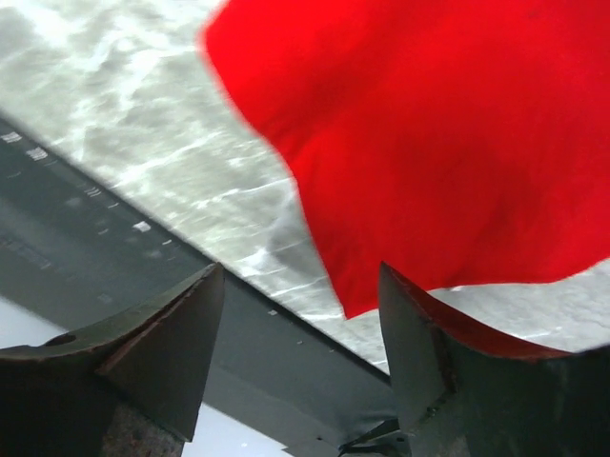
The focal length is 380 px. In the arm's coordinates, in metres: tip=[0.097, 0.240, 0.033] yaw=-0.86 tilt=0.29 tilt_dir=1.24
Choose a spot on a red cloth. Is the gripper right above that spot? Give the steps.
Red cloth: pixel (439, 128)
Where the gripper would land: (309, 238)
Error right in the picture: about 0.046 m
Error up in the picture: about 0.054 m
Picture right, in the arm's axes = (cos(yaw), sin(yaw)) = (cos(-0.86), sin(-0.86)) = (0.652, -0.758)
Picture up, in the arm's axes = (-sin(yaw), cos(yaw)) = (0.758, 0.652)
Move = error right * picture right + error up * picture up = 0.046 * (0.652, -0.758) + 0.054 * (0.758, 0.652) = (0.071, 0.000) m
Goal = tip + move = (0.097, 0.240) + (0.071, 0.000) = (0.168, 0.240) m
Distance to move = sqrt(0.071^2 + 0.000^2) = 0.071 m
Lined up (within 0.02 m)? 0.071 >= 0.02, so no
